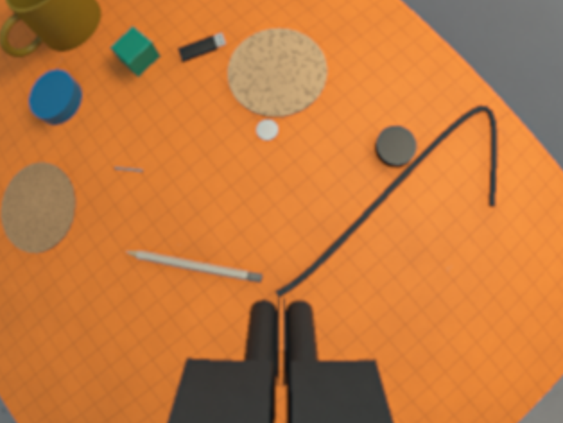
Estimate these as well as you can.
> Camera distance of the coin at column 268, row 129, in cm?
41.1cm
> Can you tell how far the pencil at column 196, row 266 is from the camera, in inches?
15.3in
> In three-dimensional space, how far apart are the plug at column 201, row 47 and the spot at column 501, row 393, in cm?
43.8cm
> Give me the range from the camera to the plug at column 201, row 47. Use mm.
423mm
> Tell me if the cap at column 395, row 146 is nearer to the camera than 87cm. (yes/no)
yes
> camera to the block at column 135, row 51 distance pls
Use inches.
15.8in
